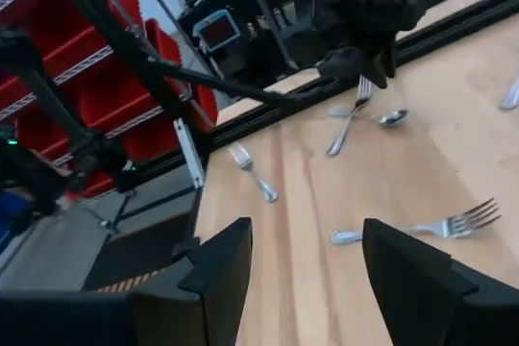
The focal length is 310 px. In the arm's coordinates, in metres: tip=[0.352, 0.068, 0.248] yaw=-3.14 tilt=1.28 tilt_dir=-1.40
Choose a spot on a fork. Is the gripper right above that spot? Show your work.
Fork: pixel (457, 226)
Spot straight below the gripper: below the image
Gap right in the image ≈ 0.073 m
Gap up in the image ≈ 0.155 m
Image right, in the arm's axes = (cos(yaw), sin(yaw)) = (cos(-3.14), sin(-3.14)) = (-1.000, -0.002)
Image up, in the arm's axes = (-sin(yaw), cos(yaw)) = (0.002, -1.000)
Move = gap right × image right + gap up × image up = 0.073 × (-1.000, -0.002) + 0.155 × (0.002, -1.000) = (-0.073, -0.155) m
New position = tip + move = (0.352, 0.068) + (-0.073, -0.155) = (0.279, -0.087) m
Length of the move = √((-0.073)² + (-0.155)²) = 0.171 m
Lined up (within 0.02 m)? 0.171 ≥ 0.02, so no
